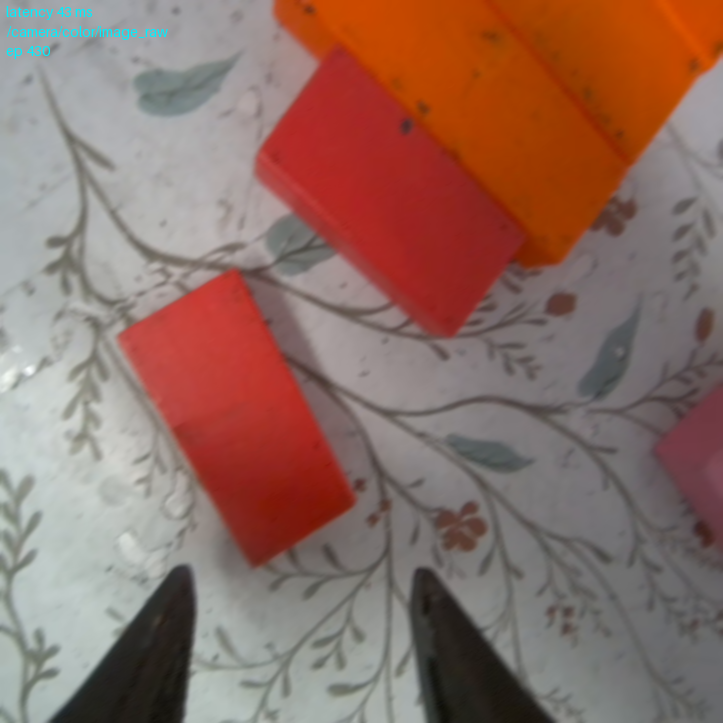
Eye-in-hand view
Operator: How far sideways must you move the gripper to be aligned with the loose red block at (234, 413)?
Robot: Left by 0.6 inches.
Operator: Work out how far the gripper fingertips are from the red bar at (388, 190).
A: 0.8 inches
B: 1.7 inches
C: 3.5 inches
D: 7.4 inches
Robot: C
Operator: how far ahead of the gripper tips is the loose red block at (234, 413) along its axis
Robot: 0.6 inches.
